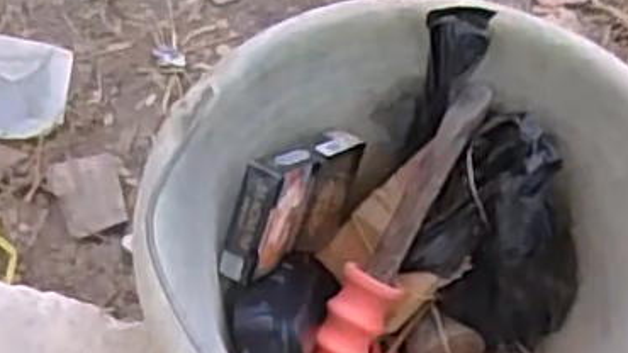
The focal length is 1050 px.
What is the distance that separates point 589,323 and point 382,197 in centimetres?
12.7

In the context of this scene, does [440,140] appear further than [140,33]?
No

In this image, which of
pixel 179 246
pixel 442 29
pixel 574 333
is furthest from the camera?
pixel 574 333

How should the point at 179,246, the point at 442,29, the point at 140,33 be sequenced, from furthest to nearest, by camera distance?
1. the point at 140,33
2. the point at 442,29
3. the point at 179,246

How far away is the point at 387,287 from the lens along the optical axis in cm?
54.4

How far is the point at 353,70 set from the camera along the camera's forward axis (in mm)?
536

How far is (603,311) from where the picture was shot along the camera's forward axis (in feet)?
1.78

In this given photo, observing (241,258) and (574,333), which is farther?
(574,333)

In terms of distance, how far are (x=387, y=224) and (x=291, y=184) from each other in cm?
7.3

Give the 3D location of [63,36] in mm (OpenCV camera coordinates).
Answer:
(-167, -93, 698)

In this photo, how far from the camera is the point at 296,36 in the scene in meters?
0.51

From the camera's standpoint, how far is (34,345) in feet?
1.59

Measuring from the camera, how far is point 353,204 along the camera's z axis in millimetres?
578

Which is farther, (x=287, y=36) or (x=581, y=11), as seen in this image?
(x=581, y=11)

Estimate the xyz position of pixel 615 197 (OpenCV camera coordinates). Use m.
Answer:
(0.149, 0.011, 0.530)

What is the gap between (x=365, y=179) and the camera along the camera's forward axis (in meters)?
0.57

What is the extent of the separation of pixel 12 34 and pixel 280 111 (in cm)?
25.9

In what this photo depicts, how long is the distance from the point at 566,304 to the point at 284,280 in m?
0.15

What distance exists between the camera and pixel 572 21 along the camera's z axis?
2.384 ft

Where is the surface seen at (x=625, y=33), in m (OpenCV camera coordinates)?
(0.208, -0.096, 0.722)

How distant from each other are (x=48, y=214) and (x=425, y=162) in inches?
9.25

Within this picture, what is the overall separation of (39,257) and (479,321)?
0.26 m

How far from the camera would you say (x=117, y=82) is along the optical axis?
0.69 m
